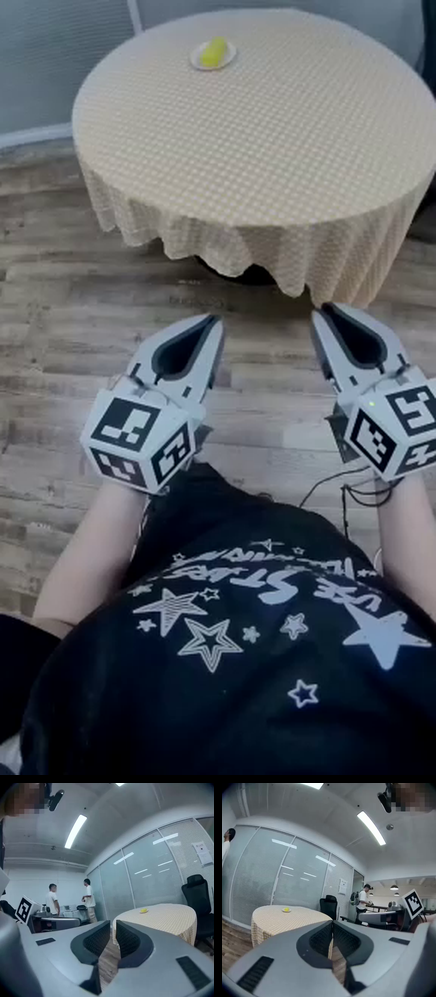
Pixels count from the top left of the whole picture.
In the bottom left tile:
Which one is deeper in the image, the corn cob seen at column 143, row 910 or the spot at pixel column 93, row 902?
spot at pixel column 93, row 902
Is the spot at pixel column 75, row 855 more than 20 ft from where the picture was taken? (yes/no)
No.
At what distance from the camera does the spot at pixel column 124, row 849 appear (feet)? Leave out the unit.
5.0
